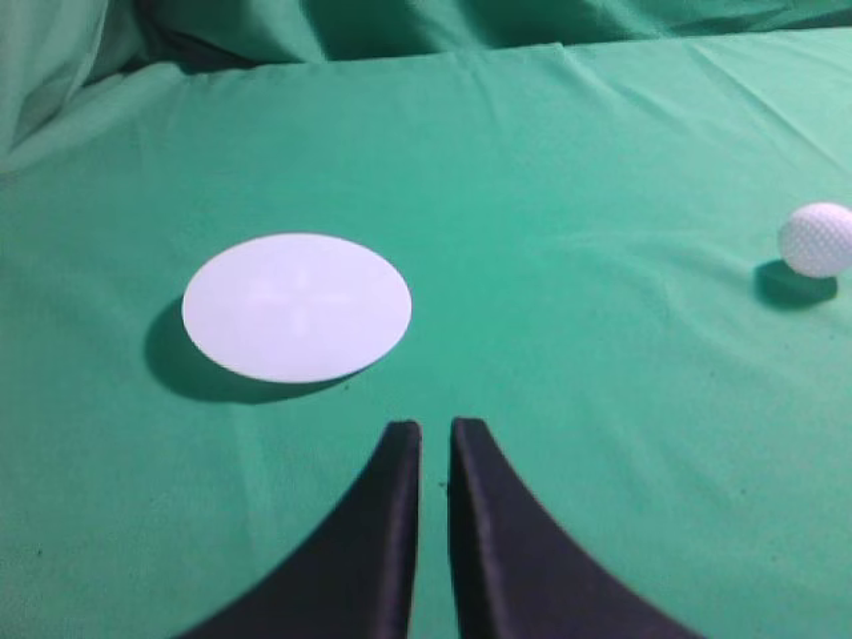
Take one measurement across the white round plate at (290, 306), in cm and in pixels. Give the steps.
Real size ≈ 11.8 cm
Edge pixels: (183, 308), (410, 308)
Size in pixels = 410 − 183 = 227 px
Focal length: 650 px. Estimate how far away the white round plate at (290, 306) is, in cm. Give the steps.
Depth = focal length × real size / size in pixels = 650 × 11.8 / 227 = 33.8 cm
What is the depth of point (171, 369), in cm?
32.7
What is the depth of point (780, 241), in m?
0.358
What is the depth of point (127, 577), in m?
0.242
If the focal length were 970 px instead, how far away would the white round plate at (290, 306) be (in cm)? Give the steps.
Depth = focal length × real size / size in pixels = 970 × 11.8 / 227 = 50.4 cm
